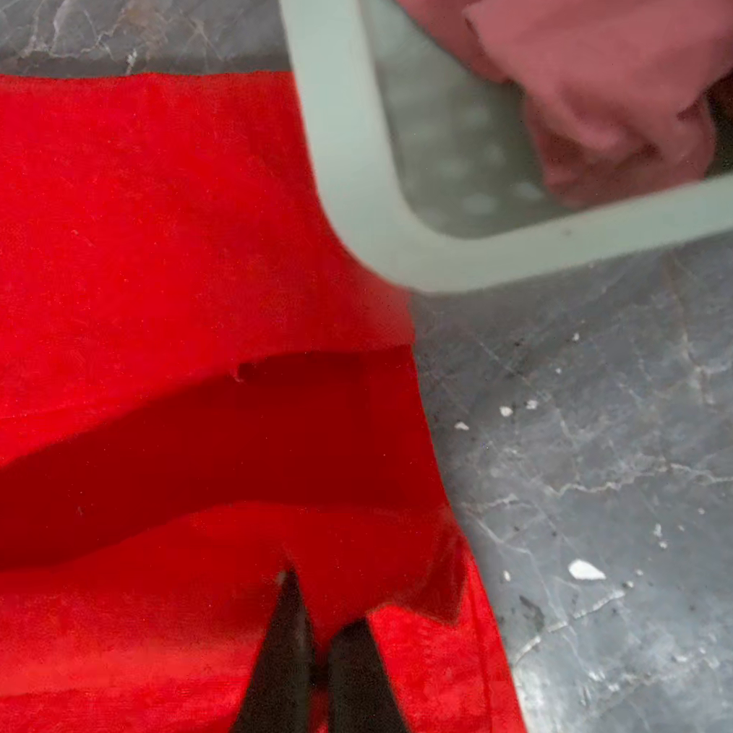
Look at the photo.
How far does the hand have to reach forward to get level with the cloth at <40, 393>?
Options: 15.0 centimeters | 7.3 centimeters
7.3 centimeters
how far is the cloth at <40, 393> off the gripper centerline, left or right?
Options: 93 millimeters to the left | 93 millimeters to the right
93 millimeters to the left
